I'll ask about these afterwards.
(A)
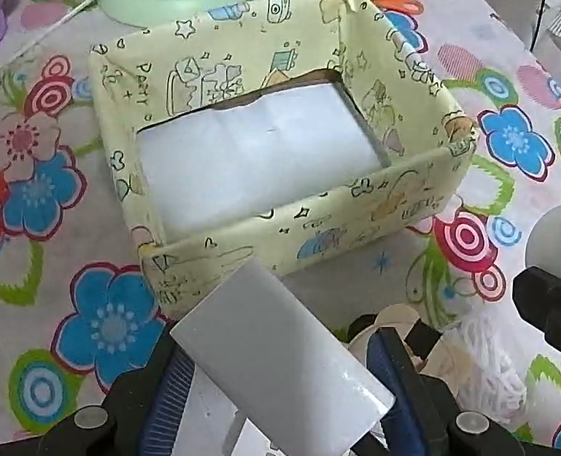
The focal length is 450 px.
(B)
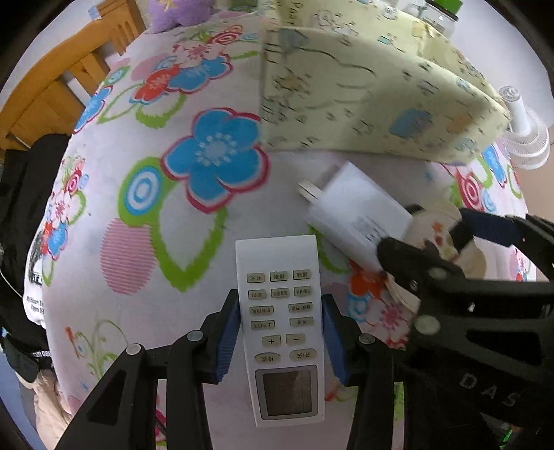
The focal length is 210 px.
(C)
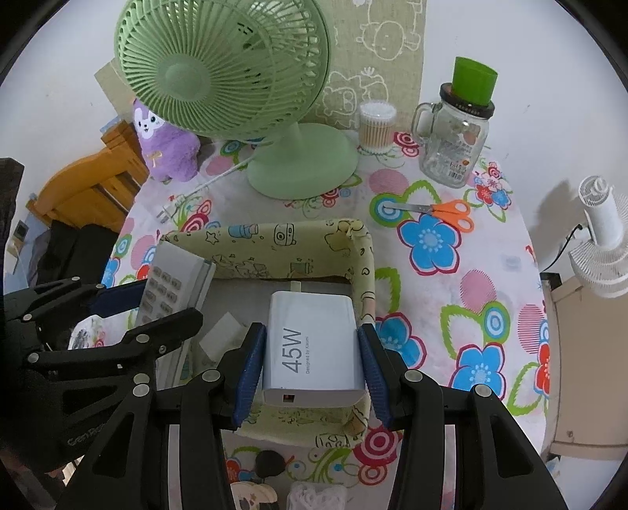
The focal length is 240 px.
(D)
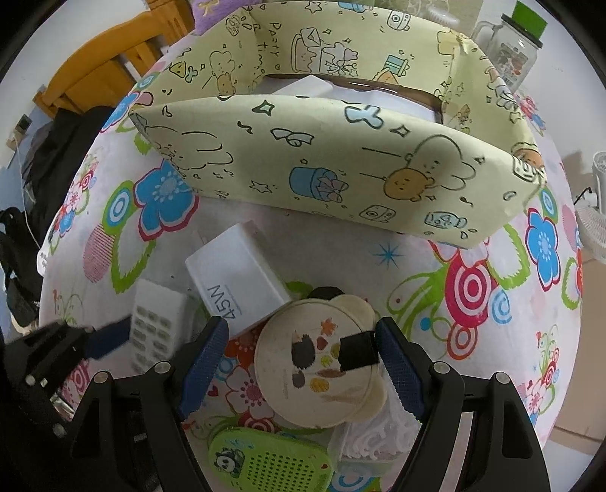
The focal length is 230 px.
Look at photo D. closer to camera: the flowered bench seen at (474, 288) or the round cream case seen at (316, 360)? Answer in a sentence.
The round cream case is nearer.
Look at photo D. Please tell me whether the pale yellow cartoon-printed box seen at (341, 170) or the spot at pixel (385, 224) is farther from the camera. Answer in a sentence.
The spot at pixel (385, 224) is more distant.
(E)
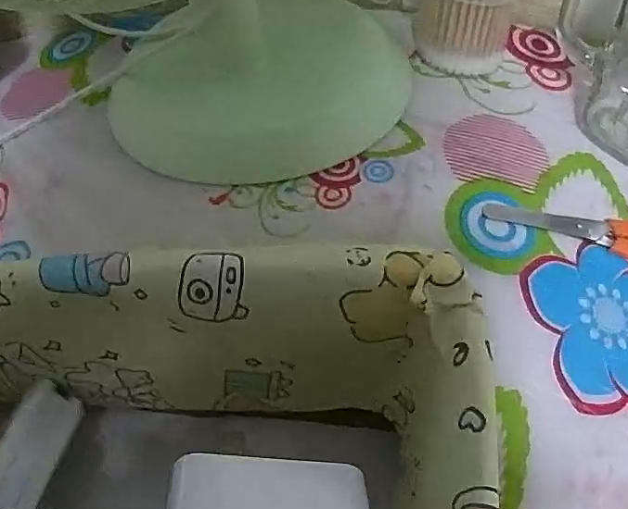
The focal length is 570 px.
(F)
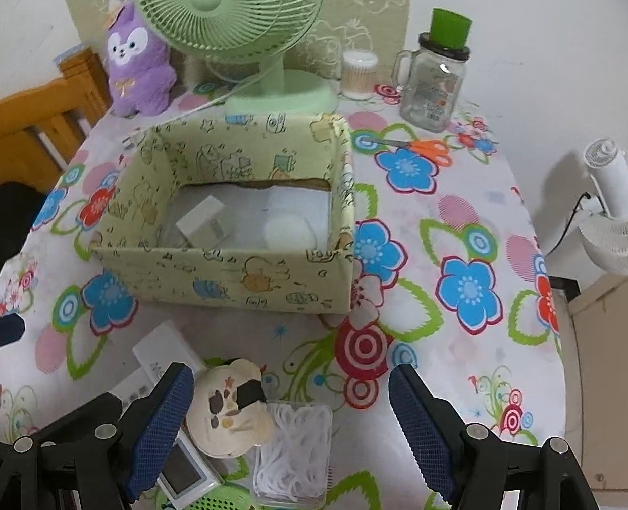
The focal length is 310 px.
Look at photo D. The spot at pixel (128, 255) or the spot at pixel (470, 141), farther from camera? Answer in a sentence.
That would be the spot at pixel (128, 255).
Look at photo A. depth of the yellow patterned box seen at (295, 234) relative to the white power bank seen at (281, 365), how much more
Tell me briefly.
by 13.7 cm
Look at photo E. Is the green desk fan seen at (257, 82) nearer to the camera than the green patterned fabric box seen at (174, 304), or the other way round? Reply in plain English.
The green patterned fabric box, by the look of it.
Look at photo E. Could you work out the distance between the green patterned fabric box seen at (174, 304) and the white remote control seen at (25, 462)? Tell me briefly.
Just about 8.2 cm.
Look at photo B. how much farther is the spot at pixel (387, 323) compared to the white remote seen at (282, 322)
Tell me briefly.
By about 2.6 cm.
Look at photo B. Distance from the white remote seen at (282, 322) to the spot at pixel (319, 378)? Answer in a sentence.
My estimate is 3.9 cm.
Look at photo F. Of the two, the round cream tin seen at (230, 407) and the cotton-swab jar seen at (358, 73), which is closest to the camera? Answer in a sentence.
The round cream tin is in front.
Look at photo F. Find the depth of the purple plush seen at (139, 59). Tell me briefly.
Maybe 36.6 cm.
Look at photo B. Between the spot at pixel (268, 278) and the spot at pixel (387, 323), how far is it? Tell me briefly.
roughly 9.4 cm
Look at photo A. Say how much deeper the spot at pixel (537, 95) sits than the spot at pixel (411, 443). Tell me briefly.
Around 33.1 cm deeper.
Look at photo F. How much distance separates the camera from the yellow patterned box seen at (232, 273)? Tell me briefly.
Somewhere near 20.4 cm.
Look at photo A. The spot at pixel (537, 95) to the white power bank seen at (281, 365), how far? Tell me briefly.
Looks like 44.9 cm.
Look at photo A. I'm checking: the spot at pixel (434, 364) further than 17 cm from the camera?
yes
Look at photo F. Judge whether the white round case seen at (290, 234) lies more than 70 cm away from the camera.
no
